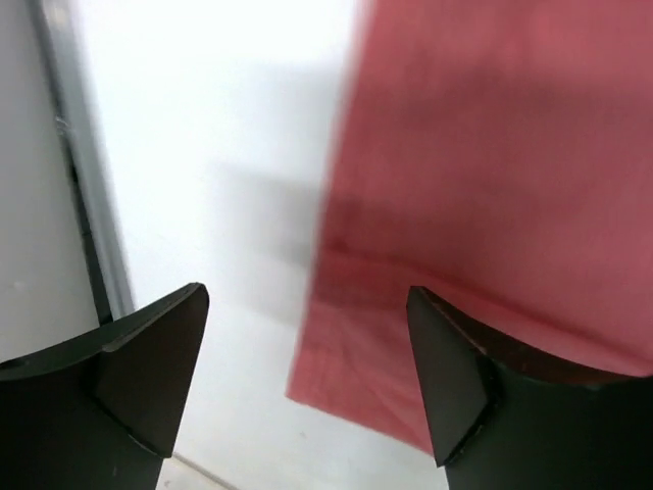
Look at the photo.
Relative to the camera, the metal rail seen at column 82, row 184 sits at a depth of 29.6 cm.
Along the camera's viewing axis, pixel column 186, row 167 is 23.7 cm out.
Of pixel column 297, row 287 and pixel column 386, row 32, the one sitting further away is pixel column 297, row 287.
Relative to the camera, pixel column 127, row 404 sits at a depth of 9.0 cm.
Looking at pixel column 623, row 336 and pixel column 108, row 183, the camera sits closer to pixel column 623, row 336.
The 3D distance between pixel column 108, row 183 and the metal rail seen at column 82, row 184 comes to 3.3 cm.
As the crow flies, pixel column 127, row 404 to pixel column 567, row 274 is 16.8 cm.
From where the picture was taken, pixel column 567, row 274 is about 16.6 cm away.
